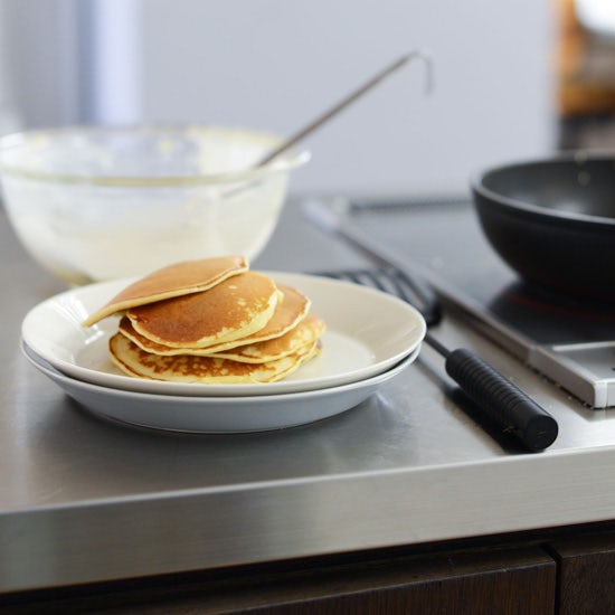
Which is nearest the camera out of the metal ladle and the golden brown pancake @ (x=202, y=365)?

golden brown pancake

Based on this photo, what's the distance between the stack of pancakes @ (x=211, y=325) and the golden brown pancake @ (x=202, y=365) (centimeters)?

2.1

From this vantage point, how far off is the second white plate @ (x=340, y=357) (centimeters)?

83.6

